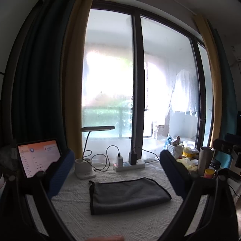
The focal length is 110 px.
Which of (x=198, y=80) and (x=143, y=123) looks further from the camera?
(x=198, y=80)

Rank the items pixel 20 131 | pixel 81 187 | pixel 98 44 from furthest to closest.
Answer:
pixel 98 44
pixel 20 131
pixel 81 187

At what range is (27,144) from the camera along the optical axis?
392mm

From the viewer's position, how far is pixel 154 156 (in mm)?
904

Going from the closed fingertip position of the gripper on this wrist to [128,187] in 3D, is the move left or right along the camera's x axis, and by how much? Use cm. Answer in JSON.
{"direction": "right", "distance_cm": 4.4}

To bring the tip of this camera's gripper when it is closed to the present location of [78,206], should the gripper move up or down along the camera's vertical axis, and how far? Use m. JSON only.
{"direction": "down", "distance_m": 0.270}

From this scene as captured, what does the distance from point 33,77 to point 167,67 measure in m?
1.030

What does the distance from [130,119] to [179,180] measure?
78.1cm

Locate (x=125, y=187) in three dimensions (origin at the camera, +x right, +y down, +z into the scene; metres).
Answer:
(0.022, 0.294, 0.436)

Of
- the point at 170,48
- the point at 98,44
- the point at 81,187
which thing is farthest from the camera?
the point at 170,48

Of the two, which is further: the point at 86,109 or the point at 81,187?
the point at 86,109

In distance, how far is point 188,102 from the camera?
1.038 metres

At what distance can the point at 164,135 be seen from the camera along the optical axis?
0.962 m

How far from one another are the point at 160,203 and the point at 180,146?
0.467 meters

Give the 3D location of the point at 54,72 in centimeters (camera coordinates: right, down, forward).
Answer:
(-33.3, -24.2, 46.7)

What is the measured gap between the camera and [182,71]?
3.182 ft

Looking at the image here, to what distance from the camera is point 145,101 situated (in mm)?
848

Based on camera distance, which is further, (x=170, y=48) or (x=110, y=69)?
(x=170, y=48)

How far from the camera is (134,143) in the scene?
843mm

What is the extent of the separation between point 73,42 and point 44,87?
0.994 ft

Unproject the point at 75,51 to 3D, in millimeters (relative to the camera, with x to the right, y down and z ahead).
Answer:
(-246, -386, 507)

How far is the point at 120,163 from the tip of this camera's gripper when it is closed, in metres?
0.517

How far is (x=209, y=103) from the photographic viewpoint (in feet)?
3.666

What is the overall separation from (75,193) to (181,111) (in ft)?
3.586

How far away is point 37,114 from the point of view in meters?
0.502

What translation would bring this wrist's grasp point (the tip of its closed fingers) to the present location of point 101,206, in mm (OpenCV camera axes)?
(-55, 254, 165)

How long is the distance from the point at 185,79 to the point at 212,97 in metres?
0.578
